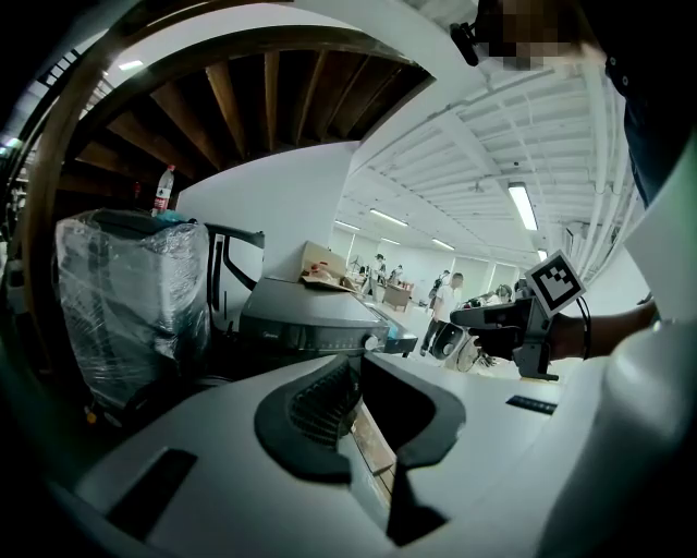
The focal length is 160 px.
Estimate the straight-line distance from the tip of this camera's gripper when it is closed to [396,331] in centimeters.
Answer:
131.7

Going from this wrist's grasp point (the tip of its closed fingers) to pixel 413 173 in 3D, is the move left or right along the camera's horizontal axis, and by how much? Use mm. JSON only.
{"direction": "right", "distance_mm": 964}

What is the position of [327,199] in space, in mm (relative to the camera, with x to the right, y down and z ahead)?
(-261, -882, 1794)

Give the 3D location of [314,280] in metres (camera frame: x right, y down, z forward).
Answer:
(-0.233, 0.028, 1.061)

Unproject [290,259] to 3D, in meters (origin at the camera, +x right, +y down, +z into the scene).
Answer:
(-0.665, -0.183, 1.773)

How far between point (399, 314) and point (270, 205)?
4.025 meters

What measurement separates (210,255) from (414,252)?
607.5 cm

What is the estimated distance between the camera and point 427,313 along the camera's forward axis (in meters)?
3.220

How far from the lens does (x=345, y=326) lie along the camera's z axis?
0.589 m

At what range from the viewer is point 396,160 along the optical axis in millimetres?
2002

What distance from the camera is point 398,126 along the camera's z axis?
1.151 meters

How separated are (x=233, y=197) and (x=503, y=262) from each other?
6.796 metres

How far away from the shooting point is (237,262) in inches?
43.63

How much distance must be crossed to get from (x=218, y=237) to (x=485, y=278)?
649.8 centimetres

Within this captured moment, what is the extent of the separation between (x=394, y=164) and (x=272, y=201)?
1.779 meters

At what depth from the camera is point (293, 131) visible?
114.7cm

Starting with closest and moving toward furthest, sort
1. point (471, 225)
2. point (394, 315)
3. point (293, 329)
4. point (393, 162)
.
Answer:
point (293, 329), point (393, 162), point (471, 225), point (394, 315)

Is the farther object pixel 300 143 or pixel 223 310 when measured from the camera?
pixel 300 143

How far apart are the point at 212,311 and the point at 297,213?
1252 millimetres

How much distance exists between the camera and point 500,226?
2.610m

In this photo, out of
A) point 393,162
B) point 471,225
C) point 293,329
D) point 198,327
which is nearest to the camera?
point 293,329

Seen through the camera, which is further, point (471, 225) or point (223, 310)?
point (471, 225)

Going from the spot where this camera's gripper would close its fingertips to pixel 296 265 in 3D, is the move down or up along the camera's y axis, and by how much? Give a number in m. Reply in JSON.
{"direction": "up", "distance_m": 0.178}

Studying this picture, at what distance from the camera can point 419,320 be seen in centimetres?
319.6

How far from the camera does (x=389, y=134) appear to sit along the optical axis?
1287 mm

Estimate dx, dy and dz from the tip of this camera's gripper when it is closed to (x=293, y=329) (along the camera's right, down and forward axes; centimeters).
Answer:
(-19.4, 12.3, 40.4)

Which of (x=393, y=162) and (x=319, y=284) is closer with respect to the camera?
(x=319, y=284)
